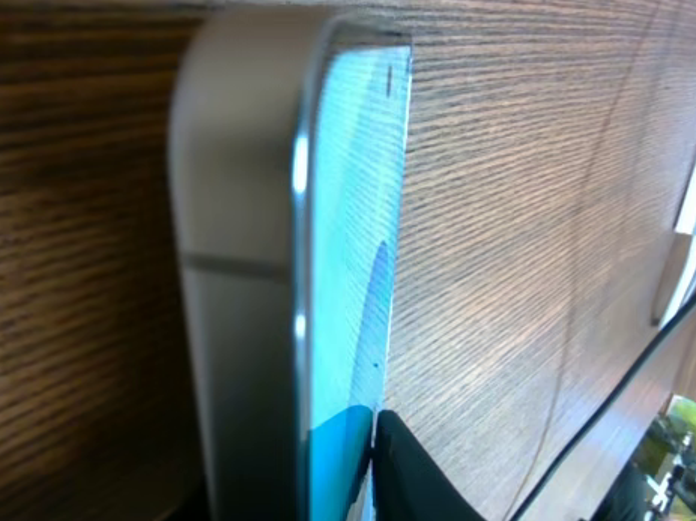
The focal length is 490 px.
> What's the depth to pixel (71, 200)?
Its depth is about 0.058m.
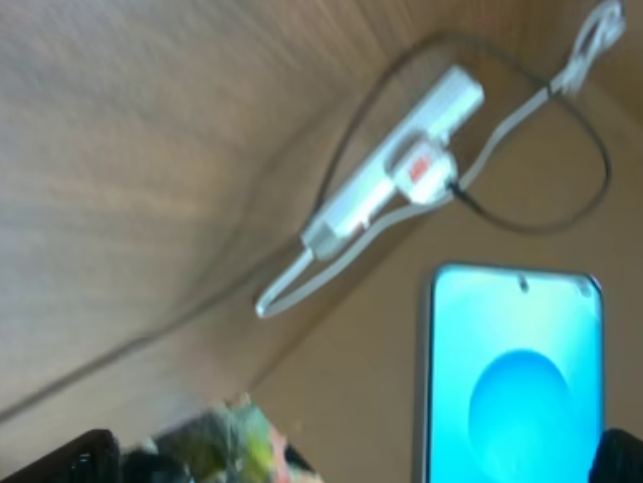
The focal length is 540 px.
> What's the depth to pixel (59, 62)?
Its depth is about 0.188m.
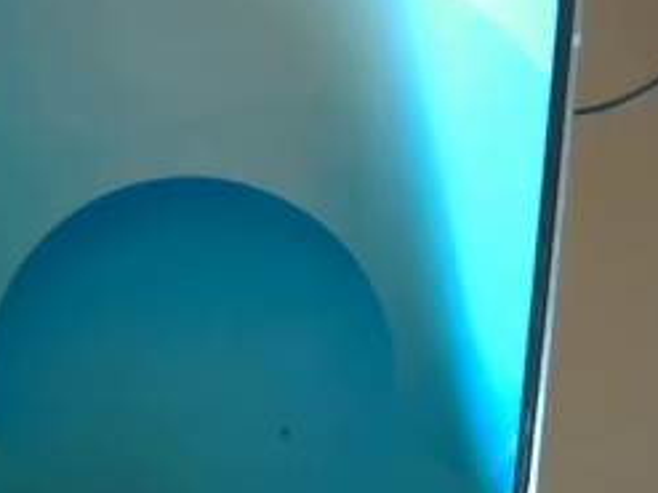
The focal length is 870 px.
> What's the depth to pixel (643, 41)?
Its depth is about 0.789m.
